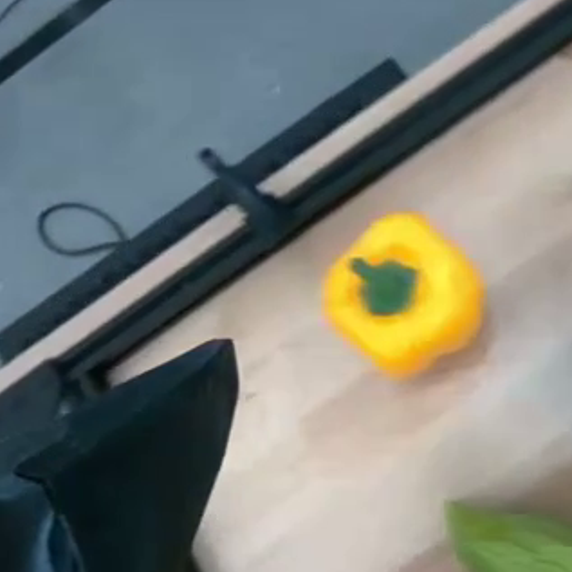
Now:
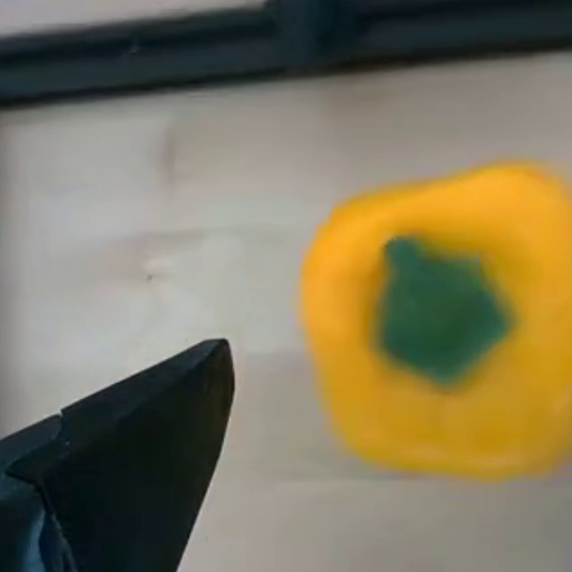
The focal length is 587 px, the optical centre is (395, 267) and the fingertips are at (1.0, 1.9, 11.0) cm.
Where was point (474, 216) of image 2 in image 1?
[379, 242]
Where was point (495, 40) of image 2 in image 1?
[359, 179]
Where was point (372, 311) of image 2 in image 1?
[361, 301]
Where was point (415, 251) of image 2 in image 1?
[364, 267]
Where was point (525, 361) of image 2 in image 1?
[432, 285]
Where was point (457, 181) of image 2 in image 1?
[366, 234]
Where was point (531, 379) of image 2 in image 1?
[438, 291]
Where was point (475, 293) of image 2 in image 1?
[396, 271]
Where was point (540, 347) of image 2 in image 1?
[434, 276]
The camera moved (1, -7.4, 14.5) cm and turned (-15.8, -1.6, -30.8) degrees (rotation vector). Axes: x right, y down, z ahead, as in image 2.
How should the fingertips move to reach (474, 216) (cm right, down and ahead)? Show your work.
In image 1: (379, 242)
Lens distortion: small
Without the rotation = (379, 242) rotated by (15.8, 1.6, 30.8) degrees = (454, 81)
Parallax in y = 81 - 216 = -135 px
Pixels from centre = 81 - 267 = -186 px
Depth = (focal length * move down - pixels from centre * move ahead) / parallax = (587 * (-7.4) - (-186) * 14.5) / (-135) = (-4343.8 - (-2697)) / (-135) = -1646.8 / (-135) = 12.2 cm
Right of the camera = (x - centre x) * depth / focal length = (474 - 395) * 12.2 / 587 = 1.6 cm
Down from the camera = (y - centre y) * depth / focal length = (216 - 267) * 12.2 / 587 = -1.1 cm
From the fingertips = (right, down, depth) - fingertips = (1.6, -1.1, 12.2) - (1.0, 1.9, 11.0) = (0.6, -3.0, 1.2) cm
Between the fingers? no
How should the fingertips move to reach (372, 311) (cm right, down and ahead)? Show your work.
In image 1: (361, 301)
Lens distortion: small
Without the rotation = (361, 301) rotated by (15.8, 1.6, 30.8) degrees = (407, 126)
Parallax in y = 126 - 311 = -185 px
Pixels from centre = 126 - 267 = -141 px
Depth = (focal length * move down - pixels from centre * move ahead) / parallax = (587 * (-7.4) - (-141) * 14.5) / (-185) = (-4343.8 - (-2044.5)) / (-185) = -2299.3 / (-185) = 12.4 cm
Right of the camera = (x - centre x) * depth / focal length = (372 - 395) * 12.4 / 587 = -0.5 cm
Down from the camera = (y - centre y) * depth / focal length = (311 - 267) * 12.4 / 587 = 0.9 cm
From the fingertips = (right, down, depth) - fingertips = (-0.5, 0.9, 12.4) - (1.0, 1.9, 11.0) = (-1.5, -1.0, 1.4) cm
Between the fingers? no
